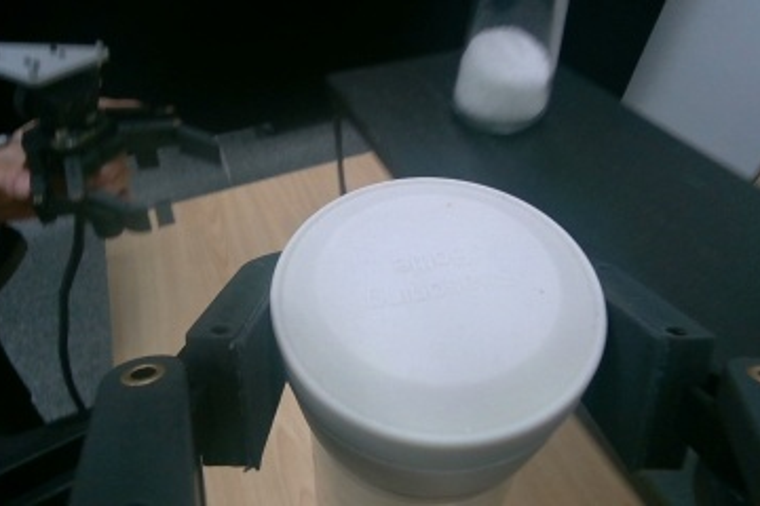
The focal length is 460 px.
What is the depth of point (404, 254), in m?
0.095
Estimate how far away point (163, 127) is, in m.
0.477
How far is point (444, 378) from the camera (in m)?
0.077
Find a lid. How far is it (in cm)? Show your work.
Pixel: (438, 306)
Edge pixels: (293, 384), (599, 282)
Span in the image = sqrt((599 - 293)^2 + (384 - 282)^2) = 323 px
True span ≈ 6.2 cm
Depth = focal length * true span / span in the image = 460 * 6.2 / 323 = 8.8 cm
